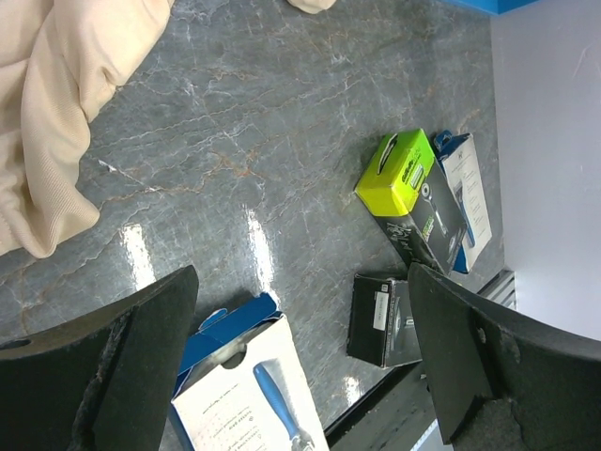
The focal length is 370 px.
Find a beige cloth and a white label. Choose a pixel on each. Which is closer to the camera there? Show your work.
Beige cloth: pixel (68, 51), depth ≈ 20.5 cm
White label: pixel (380, 312), depth ≈ 40.5 cm
Compare the depths: 20.5 < 40.5
Closer to the camera: beige cloth
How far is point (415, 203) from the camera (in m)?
0.431
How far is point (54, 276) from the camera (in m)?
0.232
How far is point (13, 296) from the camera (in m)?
0.218
